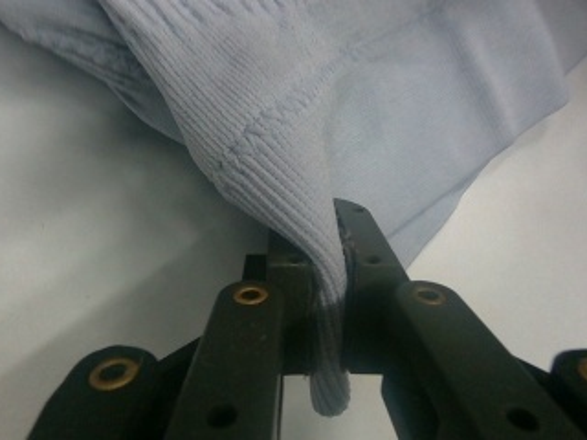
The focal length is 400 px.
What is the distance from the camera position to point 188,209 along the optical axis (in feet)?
0.372

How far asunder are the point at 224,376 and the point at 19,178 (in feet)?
0.279

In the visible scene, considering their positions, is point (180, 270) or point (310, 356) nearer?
point (310, 356)

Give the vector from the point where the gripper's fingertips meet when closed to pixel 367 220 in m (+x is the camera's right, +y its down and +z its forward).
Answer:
(0.012, -0.007, -0.019)

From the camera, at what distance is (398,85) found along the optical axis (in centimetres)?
12.7

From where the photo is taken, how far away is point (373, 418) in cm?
11.3

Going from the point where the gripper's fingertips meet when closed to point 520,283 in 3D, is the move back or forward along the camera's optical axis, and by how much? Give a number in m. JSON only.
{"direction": "forward", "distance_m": 0.033}

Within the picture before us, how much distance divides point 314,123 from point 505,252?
98 millimetres

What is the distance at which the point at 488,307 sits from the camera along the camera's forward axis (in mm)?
139

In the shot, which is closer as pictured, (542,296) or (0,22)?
(0,22)

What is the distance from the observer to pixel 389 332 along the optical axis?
7.0 centimetres

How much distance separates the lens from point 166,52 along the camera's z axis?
82 mm

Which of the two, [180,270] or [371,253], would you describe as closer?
[371,253]

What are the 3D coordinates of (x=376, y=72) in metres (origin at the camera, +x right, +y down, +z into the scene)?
(0.026, -0.046, 0.124)

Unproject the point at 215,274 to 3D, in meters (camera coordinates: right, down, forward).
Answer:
(-0.022, 0.015, 0.111)

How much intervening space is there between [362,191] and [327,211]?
34 millimetres

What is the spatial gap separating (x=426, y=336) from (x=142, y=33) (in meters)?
0.079

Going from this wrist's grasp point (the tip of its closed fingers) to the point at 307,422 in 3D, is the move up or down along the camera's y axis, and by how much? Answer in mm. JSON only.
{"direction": "down", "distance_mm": 46}

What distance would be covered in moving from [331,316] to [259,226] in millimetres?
38

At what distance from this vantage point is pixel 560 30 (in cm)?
19.4

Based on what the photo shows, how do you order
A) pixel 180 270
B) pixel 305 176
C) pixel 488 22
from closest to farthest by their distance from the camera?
1. pixel 305 176
2. pixel 180 270
3. pixel 488 22

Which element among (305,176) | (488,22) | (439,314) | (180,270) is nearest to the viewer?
(439,314)

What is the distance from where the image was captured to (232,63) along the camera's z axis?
8.7 centimetres

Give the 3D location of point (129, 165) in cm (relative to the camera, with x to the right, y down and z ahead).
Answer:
(-4.7, -1.5, 11.1)

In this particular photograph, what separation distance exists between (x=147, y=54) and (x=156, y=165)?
3.9cm

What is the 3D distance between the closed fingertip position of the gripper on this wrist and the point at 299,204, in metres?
0.033

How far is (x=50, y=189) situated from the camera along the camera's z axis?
10.2 cm
